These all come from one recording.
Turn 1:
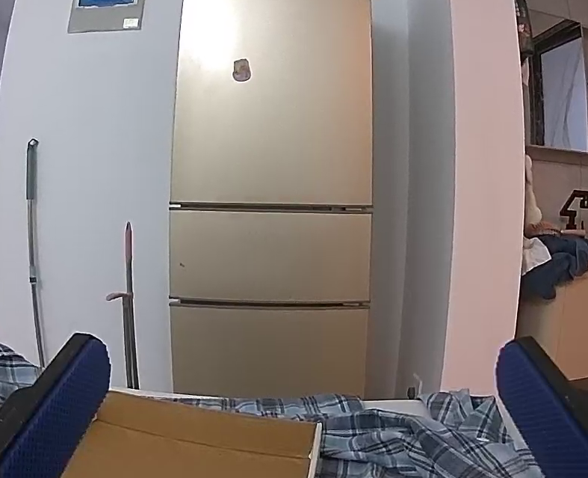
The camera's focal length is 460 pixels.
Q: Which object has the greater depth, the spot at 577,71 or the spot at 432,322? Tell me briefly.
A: The spot at 577,71.
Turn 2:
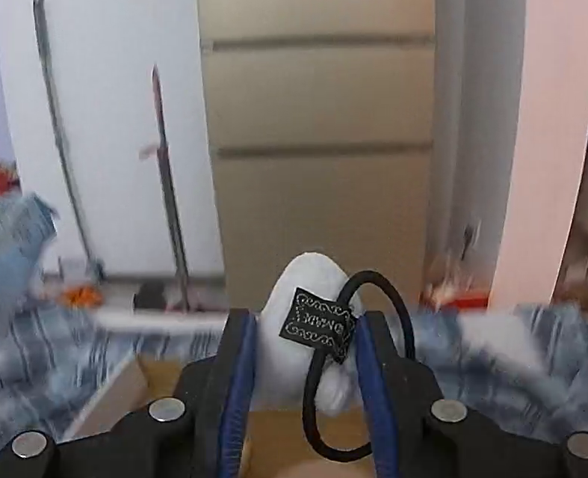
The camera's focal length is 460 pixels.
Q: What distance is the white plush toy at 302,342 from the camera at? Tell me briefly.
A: About 0.12 meters from the camera.
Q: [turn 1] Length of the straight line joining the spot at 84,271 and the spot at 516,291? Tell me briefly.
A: Around 1.54 meters, point to point.
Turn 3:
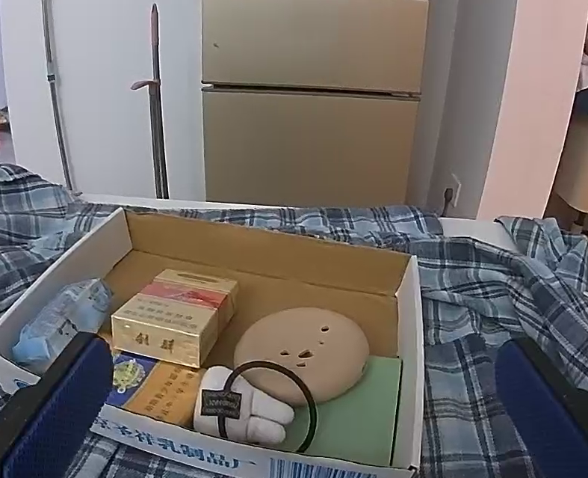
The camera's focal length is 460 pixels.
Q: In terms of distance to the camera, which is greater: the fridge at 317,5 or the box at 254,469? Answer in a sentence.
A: The fridge is the farther one.
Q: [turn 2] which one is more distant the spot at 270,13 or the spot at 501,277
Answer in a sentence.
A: The spot at 501,277 is farther.
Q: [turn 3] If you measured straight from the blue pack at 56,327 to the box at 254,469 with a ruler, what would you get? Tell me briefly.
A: Just about 0.13 meters.
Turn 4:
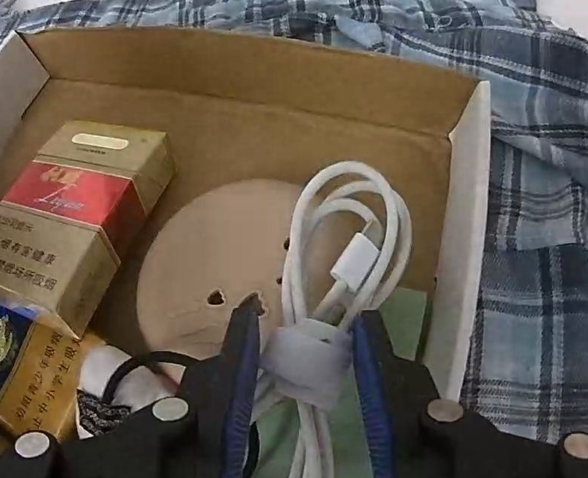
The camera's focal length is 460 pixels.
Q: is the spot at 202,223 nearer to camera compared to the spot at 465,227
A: no
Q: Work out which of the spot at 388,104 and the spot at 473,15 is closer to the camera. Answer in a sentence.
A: It's the spot at 388,104.
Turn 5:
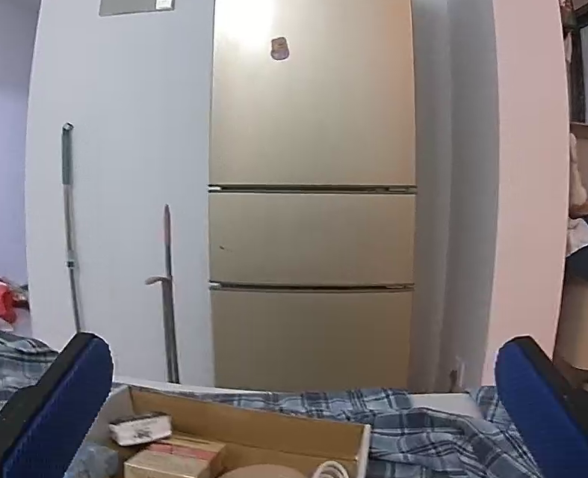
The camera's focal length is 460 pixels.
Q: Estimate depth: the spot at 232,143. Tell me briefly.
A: Approximately 1.13 meters.
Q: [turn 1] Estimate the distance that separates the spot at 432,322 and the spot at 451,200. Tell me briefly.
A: Looks like 0.40 meters.
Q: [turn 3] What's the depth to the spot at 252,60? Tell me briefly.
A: Estimated at 1.00 meters.
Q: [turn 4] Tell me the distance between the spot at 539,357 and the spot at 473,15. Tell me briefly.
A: Somewhere around 0.18 meters.
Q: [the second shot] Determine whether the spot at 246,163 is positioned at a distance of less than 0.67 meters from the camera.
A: no
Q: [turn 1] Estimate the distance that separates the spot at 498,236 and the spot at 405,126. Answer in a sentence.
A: That's roughly 0.63 meters.
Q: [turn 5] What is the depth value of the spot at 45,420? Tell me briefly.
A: Looks like 0.08 meters.
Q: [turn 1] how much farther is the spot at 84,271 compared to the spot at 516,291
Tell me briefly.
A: Looks like 0.37 meters.
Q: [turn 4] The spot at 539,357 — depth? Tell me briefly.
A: 0.15 meters from the camera.
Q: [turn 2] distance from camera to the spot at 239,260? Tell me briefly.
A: Depth: 1.18 meters.
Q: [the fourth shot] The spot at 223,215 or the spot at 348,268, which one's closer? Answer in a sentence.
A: Pretty sure it's the spot at 348,268.
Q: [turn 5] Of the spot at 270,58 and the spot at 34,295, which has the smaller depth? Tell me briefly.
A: Looks like the spot at 270,58.
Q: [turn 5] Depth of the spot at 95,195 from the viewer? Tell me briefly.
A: Maybe 1.68 meters.
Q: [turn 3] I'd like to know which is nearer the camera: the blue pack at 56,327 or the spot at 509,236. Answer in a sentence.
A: Pretty sure it's the blue pack at 56,327.
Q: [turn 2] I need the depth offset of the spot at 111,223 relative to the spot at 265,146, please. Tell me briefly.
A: About 0.68 meters.
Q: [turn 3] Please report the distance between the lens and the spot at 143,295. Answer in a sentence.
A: The camera is 0.28 meters from the spot at 143,295.
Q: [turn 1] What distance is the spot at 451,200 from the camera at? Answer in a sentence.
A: It's 1.29 meters away.
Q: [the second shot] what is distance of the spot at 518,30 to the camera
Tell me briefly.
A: About 0.99 meters from the camera.
